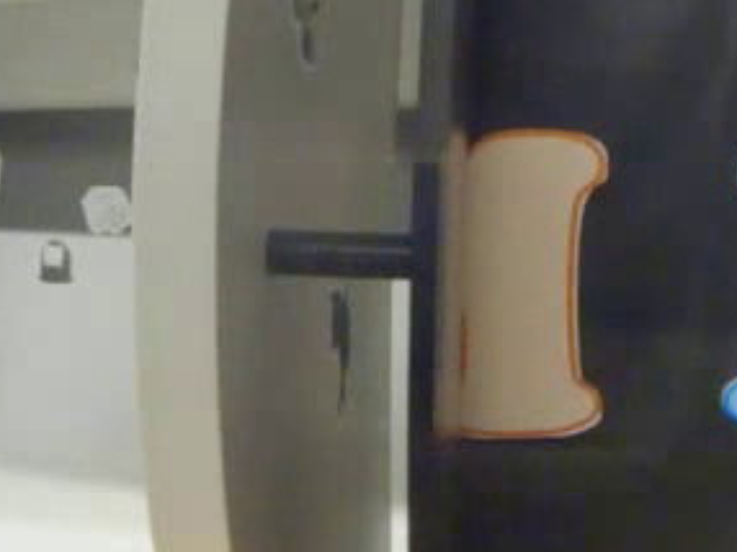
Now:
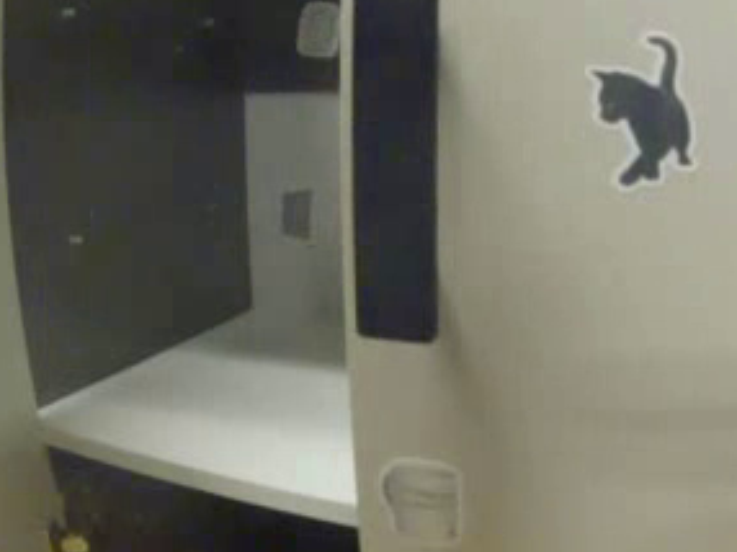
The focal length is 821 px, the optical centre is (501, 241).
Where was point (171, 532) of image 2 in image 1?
out of view
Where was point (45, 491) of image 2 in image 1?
out of view
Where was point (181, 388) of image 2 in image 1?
out of view
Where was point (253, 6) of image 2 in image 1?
out of view
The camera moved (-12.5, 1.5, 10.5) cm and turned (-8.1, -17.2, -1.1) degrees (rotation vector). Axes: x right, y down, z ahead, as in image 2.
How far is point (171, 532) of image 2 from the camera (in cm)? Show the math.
Same point in image 1: out of view, so can't triangulate
Depth by eye ≈ 63.8 cm
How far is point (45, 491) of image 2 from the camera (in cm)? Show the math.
Same point in image 1: out of view, so can't triangulate
Depth by eye ≈ 50.1 cm
